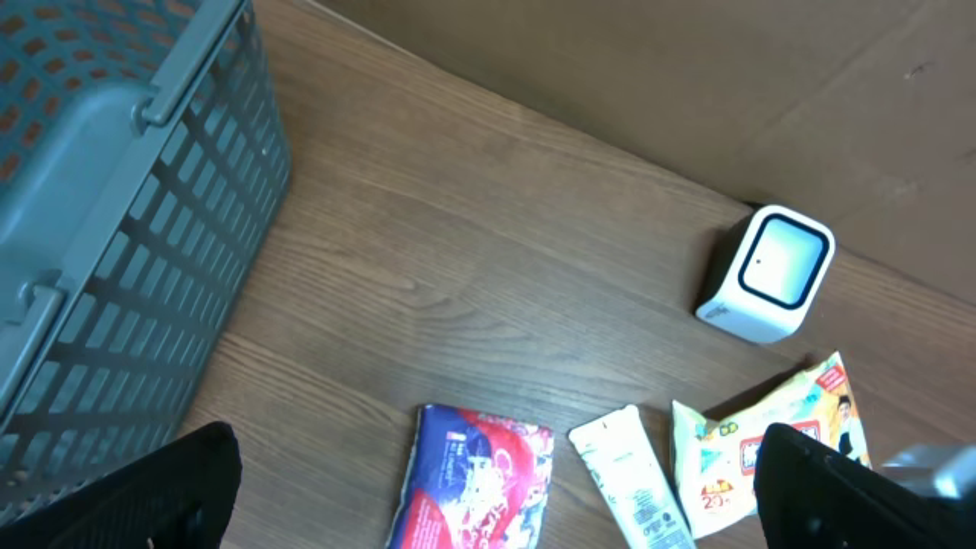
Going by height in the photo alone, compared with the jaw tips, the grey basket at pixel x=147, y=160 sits higher.
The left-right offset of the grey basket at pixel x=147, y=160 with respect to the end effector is 17 cm left.
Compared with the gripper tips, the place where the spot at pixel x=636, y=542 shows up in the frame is lower.
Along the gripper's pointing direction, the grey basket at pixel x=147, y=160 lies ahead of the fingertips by 18 cm.
